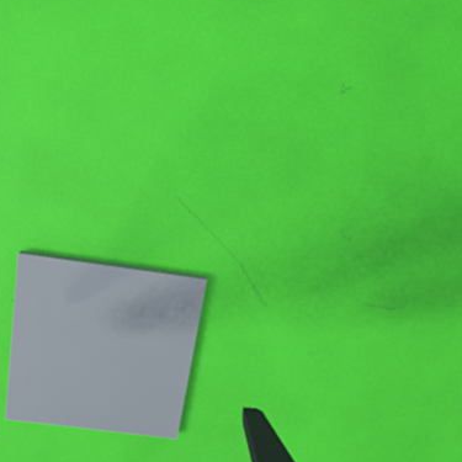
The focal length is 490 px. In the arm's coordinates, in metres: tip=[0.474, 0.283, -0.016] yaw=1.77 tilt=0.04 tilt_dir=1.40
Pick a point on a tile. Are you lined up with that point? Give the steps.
Tile: at (101, 344)
Going straight down, the gripper lands at: (114, 338)
Error right in the picture ≈ -0.003 m
Error up in the picture ≈ -0.001 m
Picture right, in the arm's axes = (cos(yaw), sin(yaw)) = (cos(1.77), sin(1.77)) = (-0.198, 0.980)
Picture up, in the arm's axes = (-sin(yaw), cos(yaw)) = (-0.980, -0.198)
Move = error right × picture right + error up × picture up = -0.003 × (-0.198, 0.980) + (-0.001) × (-0.980, -0.198) = (0.002, -0.003) m
Goal = tip + move = (0.474, 0.283) + (0.002, -0.003) = (0.476, 0.280) m
Distance to move = √(0.002² + (-0.003)²) = 0.004 m
Lined up (within 0.02 m)? 0.004 < 0.02, so yes
